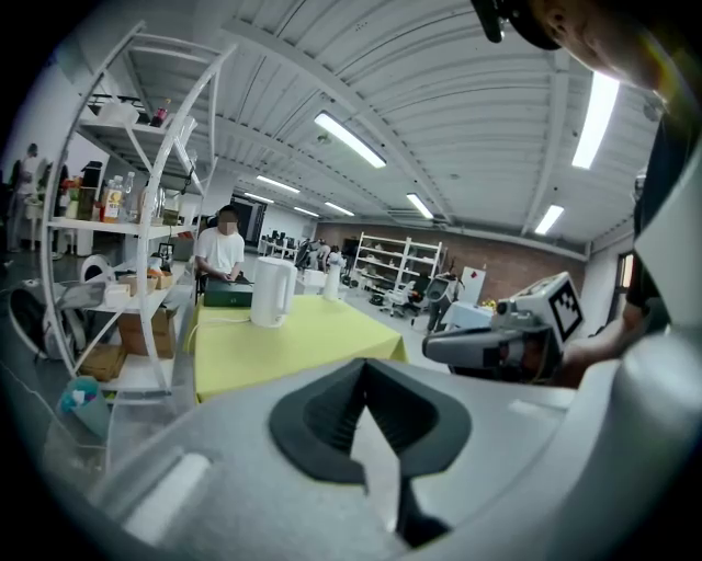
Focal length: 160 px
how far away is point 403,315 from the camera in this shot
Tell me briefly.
About 3.69 m from the camera.
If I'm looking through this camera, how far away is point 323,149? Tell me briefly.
2.63 m or so.
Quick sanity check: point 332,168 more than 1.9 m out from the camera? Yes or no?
Yes
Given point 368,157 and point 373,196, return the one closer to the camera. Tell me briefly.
Going with point 368,157.
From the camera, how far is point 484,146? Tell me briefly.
Looks like 1.49 m.
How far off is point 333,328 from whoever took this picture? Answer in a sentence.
It's roughly 0.72 m from the lens.
